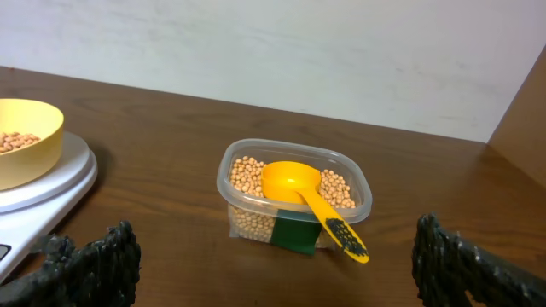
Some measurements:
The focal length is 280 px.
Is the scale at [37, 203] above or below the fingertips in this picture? Above.
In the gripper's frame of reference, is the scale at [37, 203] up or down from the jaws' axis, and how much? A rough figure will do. Down: 9 centimetres.
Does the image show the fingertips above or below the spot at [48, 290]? Above.
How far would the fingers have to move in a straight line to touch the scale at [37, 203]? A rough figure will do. 29 centimetres.
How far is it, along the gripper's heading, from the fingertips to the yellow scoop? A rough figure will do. 19 centimetres.
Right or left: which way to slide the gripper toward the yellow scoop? Right.
